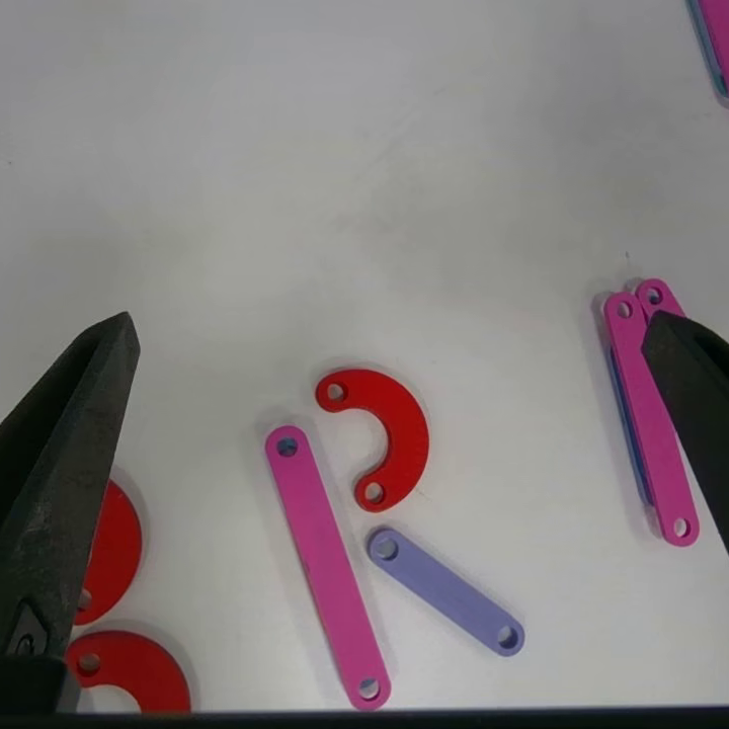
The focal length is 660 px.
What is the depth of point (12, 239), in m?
0.302
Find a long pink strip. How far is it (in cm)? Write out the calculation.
Position in the image: (623, 312)
Opposite edges: (617, 294), (683, 545)
Size in pixels = √((683 - 617)² + (545 - 294)²) = 260 px
Physical size ≈ 13.0 cm
Depth = focal length × physical size / size in pixels = 660 × 13.0 / 260 = 33.0 cm
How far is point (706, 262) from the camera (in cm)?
35.8
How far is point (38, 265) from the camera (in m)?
0.302
